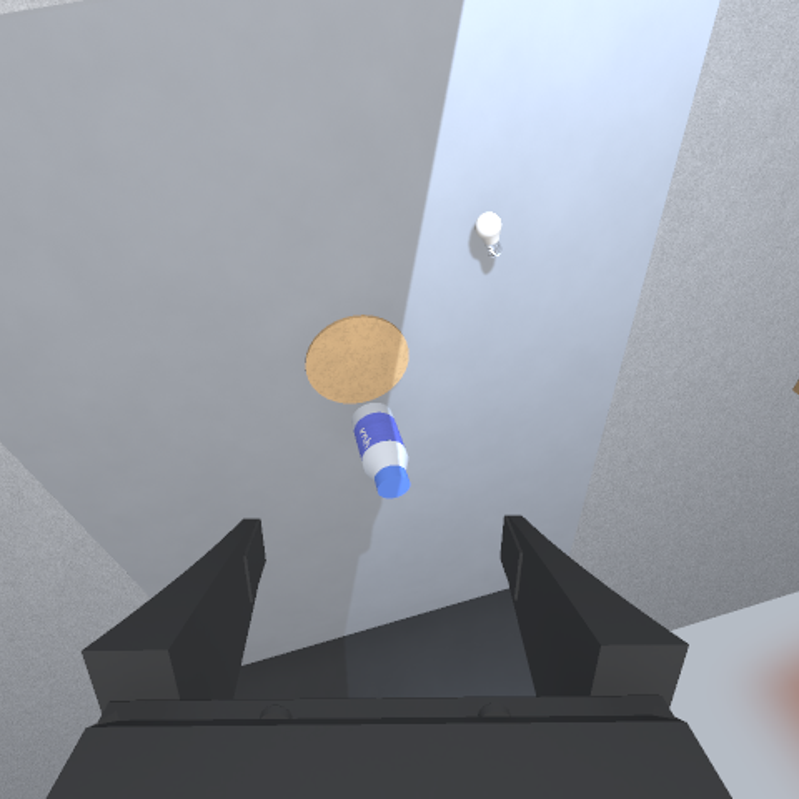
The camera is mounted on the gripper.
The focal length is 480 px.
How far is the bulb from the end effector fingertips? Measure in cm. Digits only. 29.8
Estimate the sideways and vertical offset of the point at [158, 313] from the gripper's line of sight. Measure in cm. left 17.1, up 1.0
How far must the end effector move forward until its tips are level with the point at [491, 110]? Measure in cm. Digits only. 27.1
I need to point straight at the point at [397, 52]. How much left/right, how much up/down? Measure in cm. right 1.1, up 17.6
